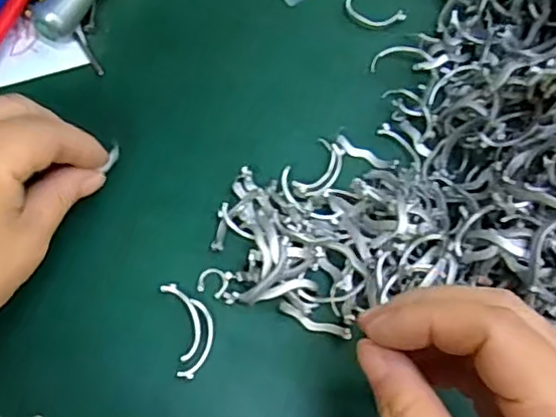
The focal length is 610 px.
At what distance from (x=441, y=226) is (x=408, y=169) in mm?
33

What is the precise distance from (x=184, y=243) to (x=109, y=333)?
5.4 centimetres

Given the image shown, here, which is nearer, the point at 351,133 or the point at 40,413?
the point at 40,413

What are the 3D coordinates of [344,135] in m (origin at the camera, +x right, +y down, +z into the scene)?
(0.033, -0.037, 0.313)

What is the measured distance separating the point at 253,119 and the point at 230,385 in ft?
0.443

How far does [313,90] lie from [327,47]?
0.028 meters

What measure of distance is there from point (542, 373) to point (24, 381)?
20.1cm

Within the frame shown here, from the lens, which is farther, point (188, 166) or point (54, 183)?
point (188, 166)

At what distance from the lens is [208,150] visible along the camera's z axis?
31.1cm

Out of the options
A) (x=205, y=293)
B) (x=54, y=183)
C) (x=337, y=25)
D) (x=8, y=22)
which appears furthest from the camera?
(x=337, y=25)

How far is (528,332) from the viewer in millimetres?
190

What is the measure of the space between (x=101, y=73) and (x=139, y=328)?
137mm

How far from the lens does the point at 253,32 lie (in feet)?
1.112

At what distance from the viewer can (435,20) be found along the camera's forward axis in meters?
0.348

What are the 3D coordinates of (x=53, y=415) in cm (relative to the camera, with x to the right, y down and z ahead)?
(-9.6, 8.9, 25.4)

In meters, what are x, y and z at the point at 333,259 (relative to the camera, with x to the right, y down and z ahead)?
(0.025, 0.024, 0.289)

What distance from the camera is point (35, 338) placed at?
26.1cm

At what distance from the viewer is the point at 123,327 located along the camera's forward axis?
0.269m

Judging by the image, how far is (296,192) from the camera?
296mm

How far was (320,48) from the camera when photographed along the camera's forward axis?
337 mm

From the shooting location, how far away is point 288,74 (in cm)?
33.1

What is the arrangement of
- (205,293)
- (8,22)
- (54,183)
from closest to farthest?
(54,183)
(205,293)
(8,22)
